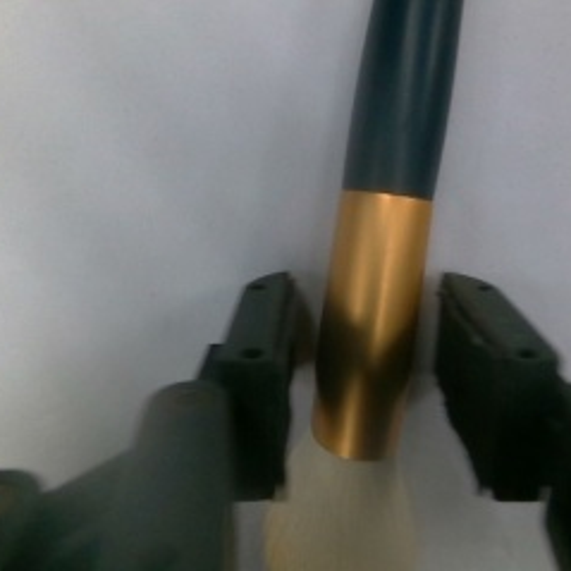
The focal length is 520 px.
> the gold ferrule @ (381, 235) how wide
1.4 cm.
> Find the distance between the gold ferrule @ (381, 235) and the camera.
8.9 cm.
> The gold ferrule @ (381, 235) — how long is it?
4.3 cm.
